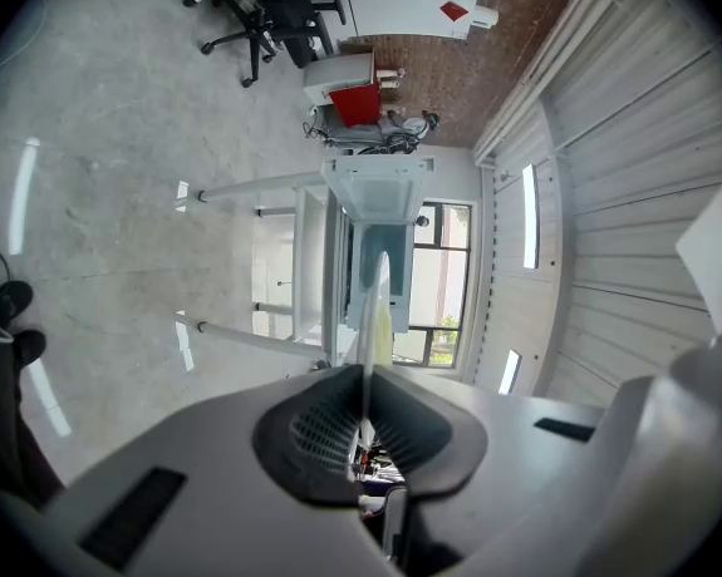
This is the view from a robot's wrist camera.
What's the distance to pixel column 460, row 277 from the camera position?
11.2 ft

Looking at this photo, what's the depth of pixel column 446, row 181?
9.8 ft

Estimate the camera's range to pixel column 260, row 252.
4.0 ft

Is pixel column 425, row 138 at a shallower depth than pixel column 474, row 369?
yes

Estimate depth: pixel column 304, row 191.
2.3 ft

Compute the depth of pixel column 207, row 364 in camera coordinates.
2.7 ft

